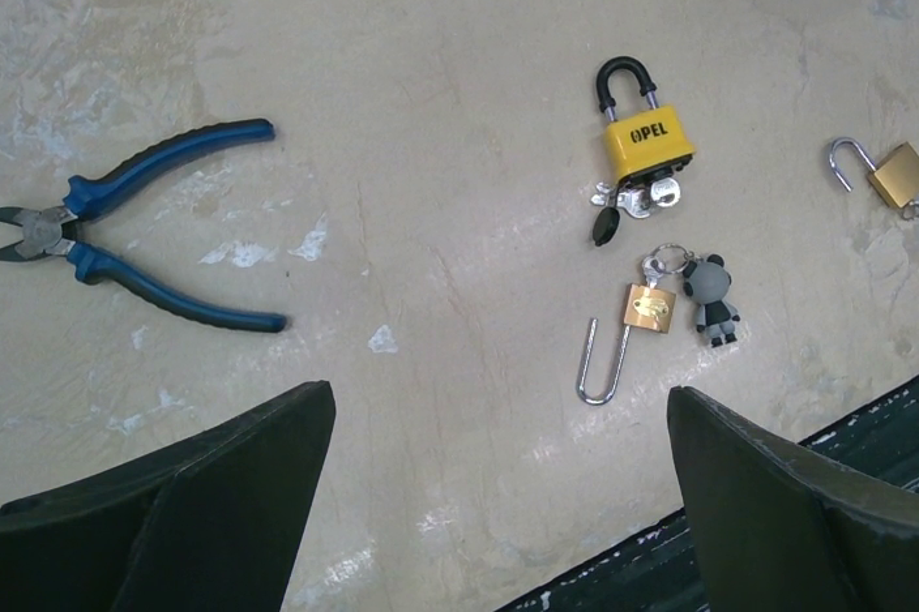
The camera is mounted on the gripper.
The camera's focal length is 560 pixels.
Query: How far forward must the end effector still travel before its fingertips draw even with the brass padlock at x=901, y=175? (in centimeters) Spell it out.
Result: twenty-four centimetres
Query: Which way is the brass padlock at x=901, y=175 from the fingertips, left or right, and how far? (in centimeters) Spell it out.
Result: right twenty-six centimetres
